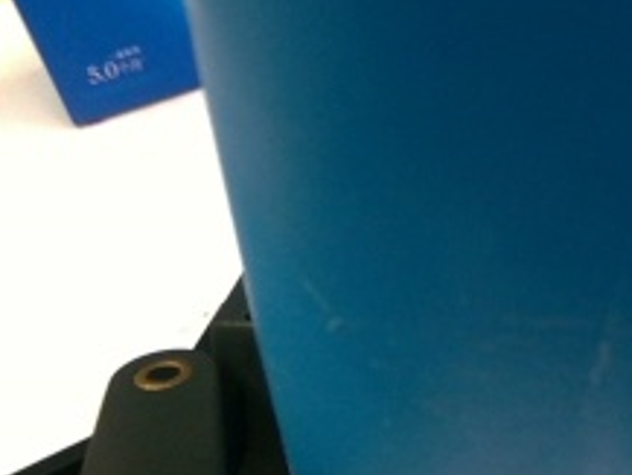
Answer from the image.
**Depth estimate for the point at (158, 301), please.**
Close to 30.9 cm.

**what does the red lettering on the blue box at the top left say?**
the lettering is actually white or silvery, not red, and the readable part says 5.0.

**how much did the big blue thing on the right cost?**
can't tell from the photo

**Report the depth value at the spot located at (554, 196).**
3.9 cm.

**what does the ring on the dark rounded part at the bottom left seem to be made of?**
it looks like a brass-coloured metal.

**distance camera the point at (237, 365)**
8.5 cm.

